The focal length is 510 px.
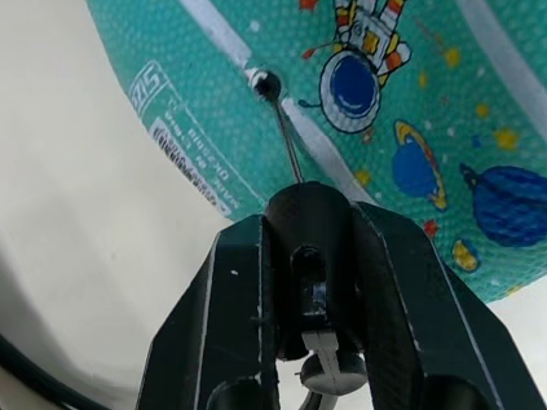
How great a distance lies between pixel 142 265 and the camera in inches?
7.56

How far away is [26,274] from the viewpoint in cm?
17.9

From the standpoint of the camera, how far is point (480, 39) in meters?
0.095

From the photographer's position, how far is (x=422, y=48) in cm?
10.6

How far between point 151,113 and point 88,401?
0.103m

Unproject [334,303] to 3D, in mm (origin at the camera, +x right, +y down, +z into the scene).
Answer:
(9, 15, 80)

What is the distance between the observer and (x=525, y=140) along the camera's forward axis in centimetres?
9.6

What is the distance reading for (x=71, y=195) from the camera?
0.187m

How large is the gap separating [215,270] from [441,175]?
60 millimetres

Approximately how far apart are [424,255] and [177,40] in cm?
8.0

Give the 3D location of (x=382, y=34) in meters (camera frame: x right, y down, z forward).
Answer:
(0.024, -0.038, 0.111)

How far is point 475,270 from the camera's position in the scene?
112 millimetres

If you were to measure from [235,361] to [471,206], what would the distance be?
2.68 inches

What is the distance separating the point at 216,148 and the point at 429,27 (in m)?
0.056

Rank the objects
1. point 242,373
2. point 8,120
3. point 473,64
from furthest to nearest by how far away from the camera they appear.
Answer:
point 8,120, point 473,64, point 242,373

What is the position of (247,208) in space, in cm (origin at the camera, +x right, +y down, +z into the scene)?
(-0.7, 0.1, 12.7)

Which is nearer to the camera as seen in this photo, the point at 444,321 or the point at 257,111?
the point at 444,321

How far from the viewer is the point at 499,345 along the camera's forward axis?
0.212 ft

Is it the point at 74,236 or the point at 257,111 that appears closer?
the point at 257,111

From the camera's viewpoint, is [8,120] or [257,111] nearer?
[257,111]

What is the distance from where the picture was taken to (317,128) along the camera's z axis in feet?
0.385

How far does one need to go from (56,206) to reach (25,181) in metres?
0.014

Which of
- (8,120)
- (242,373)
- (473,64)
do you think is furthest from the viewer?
(8,120)
